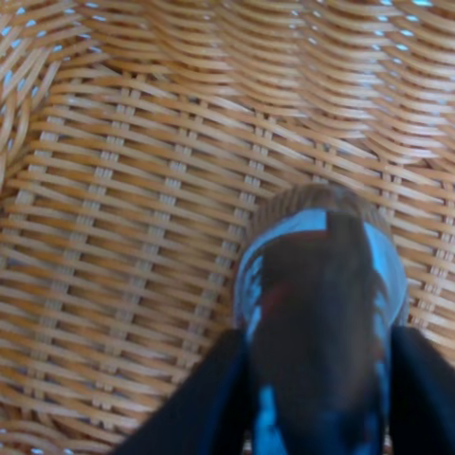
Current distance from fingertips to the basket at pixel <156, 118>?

11.0 cm

